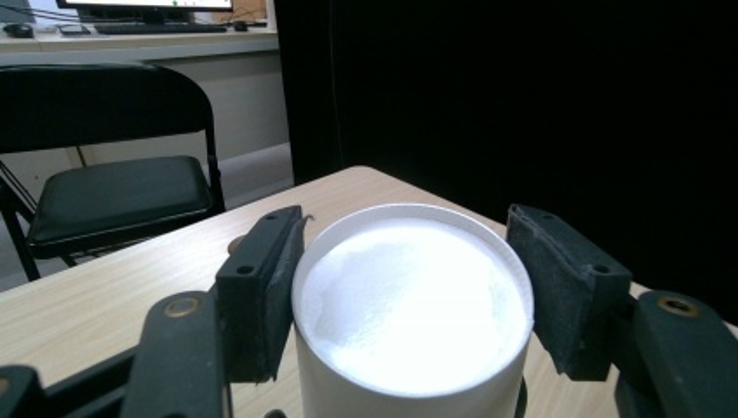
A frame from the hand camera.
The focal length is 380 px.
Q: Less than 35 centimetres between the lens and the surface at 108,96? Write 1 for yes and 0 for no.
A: 0
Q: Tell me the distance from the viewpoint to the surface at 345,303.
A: Approx. 8.3 centimetres
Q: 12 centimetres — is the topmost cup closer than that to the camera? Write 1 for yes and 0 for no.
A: 1
